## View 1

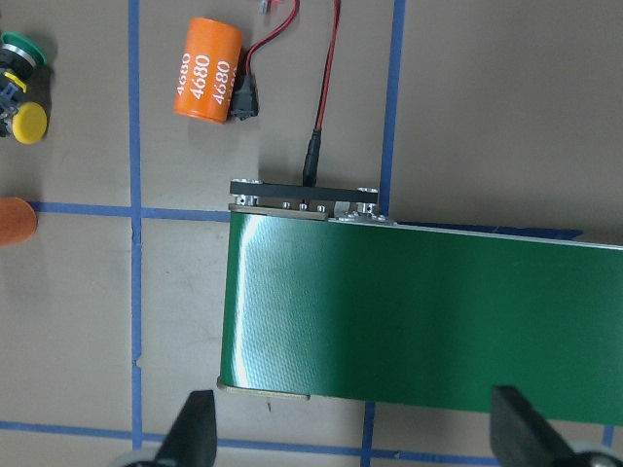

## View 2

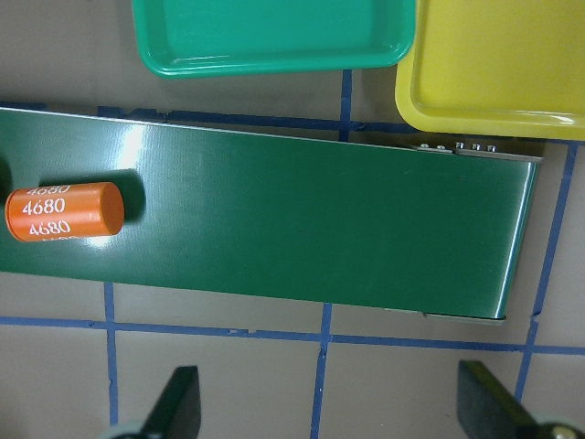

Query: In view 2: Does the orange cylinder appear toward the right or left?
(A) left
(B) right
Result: A
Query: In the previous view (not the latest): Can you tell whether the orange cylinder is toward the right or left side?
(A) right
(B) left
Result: B
